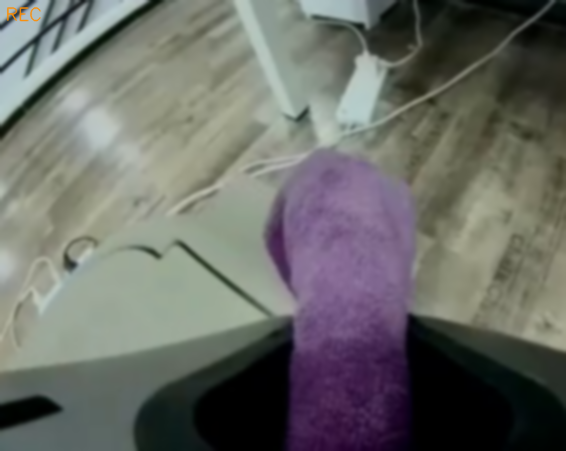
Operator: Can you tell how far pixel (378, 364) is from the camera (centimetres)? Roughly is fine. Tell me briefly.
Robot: The distance from the camera to pixel (378, 364) is 8 centimetres.
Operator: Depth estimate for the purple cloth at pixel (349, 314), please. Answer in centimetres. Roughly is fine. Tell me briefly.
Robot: In camera coordinates, the purple cloth at pixel (349, 314) has a depth of 8 centimetres.
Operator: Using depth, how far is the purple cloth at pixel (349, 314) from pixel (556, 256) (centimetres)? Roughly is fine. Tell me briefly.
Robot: The Euclidean distance from the purple cloth at pixel (349, 314) to pixel (556, 256) measures 54 centimetres.
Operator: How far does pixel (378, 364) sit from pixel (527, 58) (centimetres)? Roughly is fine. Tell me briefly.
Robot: The estimated distance from pixel (378, 364) to pixel (527, 58) is 93 centimetres.
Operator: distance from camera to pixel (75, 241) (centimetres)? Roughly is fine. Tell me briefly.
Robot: Along the camera's viewing axis, pixel (75, 241) is 83 centimetres out.
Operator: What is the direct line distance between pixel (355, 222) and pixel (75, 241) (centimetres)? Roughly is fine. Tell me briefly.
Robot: The segment joining pixel (355, 222) and pixel (75, 241) has a length of 95 centimetres.
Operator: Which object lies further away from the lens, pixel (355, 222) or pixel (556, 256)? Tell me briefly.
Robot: Looking at pixel (355, 222) and pixel (556, 256), the one further back is pixel (556, 256).
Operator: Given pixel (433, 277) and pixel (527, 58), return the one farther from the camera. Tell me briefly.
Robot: Looking at pixel (433, 277) and pixel (527, 58), the one further back is pixel (527, 58).
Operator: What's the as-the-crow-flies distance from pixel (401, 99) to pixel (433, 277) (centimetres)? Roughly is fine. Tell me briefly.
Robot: A string stretched from pixel (401, 99) to pixel (433, 277) would measure 44 centimetres.
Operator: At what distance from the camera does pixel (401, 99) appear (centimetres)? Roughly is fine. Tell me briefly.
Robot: The estimated depth of pixel (401, 99) from the camera is 66 centimetres.
